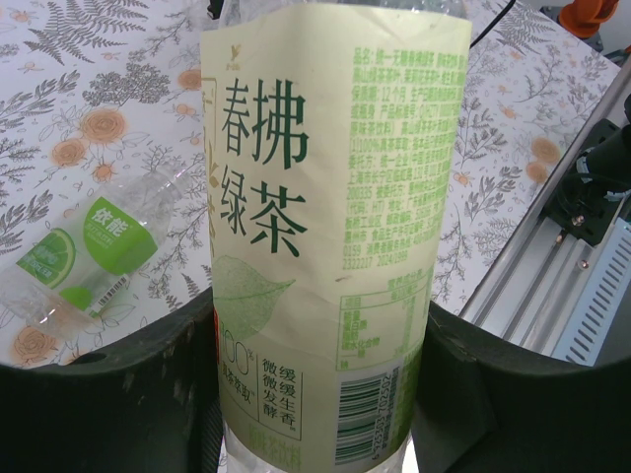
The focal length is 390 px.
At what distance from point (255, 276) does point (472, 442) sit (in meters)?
0.049

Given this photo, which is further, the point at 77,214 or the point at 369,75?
the point at 77,214

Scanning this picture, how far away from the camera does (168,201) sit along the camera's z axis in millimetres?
358

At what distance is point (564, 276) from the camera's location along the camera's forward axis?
40.9 cm

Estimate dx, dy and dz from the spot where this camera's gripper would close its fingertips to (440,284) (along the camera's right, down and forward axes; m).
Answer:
(0.125, 0.027, 0.228)

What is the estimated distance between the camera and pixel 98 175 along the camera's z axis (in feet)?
1.165

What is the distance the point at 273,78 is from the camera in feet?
0.209

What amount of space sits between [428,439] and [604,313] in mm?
418

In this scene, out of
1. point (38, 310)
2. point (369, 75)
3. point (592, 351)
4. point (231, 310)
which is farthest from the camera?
point (592, 351)

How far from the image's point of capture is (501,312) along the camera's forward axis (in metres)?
0.377

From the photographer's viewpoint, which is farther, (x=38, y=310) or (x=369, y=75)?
(x=38, y=310)

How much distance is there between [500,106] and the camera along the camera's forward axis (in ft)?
1.627

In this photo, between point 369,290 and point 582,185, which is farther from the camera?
point 582,185

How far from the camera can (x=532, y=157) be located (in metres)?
0.471

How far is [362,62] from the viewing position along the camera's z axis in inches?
2.38

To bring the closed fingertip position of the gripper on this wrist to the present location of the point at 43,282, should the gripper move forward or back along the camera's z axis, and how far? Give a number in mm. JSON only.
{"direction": "forward", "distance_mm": 108}

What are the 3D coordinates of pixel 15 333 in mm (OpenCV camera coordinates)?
(-227, 74, 292)

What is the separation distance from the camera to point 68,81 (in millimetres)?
389

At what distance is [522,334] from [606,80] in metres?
0.442

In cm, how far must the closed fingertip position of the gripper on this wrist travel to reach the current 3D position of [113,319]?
23.2

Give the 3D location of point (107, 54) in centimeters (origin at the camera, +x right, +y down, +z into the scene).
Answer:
(-22.0, -19.7, 41.2)

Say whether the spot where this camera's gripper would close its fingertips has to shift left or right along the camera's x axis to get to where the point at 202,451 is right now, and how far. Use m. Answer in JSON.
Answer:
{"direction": "left", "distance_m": 0.029}

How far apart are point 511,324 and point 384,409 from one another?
0.340m

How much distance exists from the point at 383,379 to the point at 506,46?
0.616 meters

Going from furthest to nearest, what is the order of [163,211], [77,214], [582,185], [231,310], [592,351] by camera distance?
[582,185]
[592,351]
[163,211]
[77,214]
[231,310]

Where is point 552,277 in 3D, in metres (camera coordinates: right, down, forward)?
(0.255, 0.042, 0.405)
